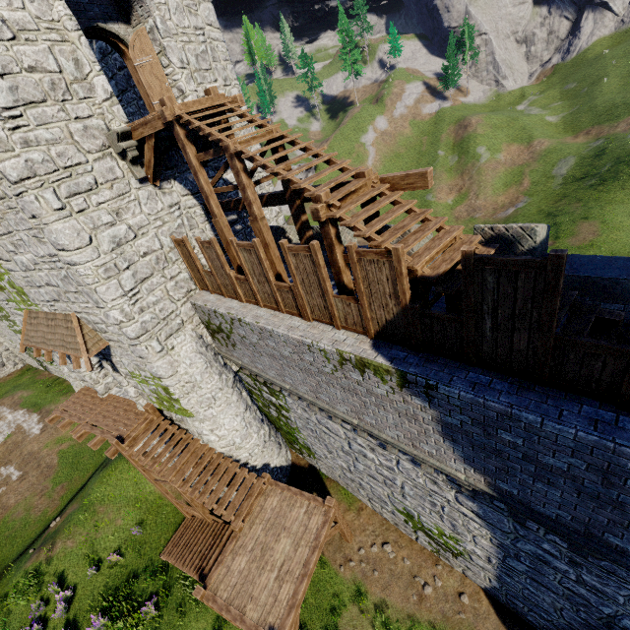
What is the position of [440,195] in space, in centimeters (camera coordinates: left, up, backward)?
(-2068, 1971, -5191)

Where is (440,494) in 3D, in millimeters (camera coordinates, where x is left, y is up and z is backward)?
(-3437, -4919, -8625)

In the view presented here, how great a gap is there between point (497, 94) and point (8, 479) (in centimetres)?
8929

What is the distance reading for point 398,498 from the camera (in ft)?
35.3

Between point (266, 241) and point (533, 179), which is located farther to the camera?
point (533, 179)

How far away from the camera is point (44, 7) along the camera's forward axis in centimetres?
784

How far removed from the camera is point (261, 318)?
8.97 metres

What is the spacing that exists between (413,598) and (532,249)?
39.6 ft

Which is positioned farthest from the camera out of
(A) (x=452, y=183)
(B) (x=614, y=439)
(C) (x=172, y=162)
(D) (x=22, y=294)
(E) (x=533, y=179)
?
(A) (x=452, y=183)

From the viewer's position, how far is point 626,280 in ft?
20.1

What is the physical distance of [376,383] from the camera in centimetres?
659

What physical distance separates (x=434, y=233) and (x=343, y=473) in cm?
4395

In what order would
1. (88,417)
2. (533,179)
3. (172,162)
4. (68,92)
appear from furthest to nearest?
(533,179) > (88,417) > (172,162) > (68,92)

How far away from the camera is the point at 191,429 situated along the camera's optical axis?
1292 cm

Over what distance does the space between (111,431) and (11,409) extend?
76.6 feet

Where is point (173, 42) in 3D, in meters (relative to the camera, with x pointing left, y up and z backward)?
(4.76, 9.18, -10.62)

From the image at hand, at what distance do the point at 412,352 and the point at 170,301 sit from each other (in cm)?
864

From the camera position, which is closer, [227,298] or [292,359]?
[292,359]

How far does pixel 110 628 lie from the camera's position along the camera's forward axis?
12734mm

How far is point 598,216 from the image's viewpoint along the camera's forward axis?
35.2 meters

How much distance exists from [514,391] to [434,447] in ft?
7.81

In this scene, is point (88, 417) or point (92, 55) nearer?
point (92, 55)

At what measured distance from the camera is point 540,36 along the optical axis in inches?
2443
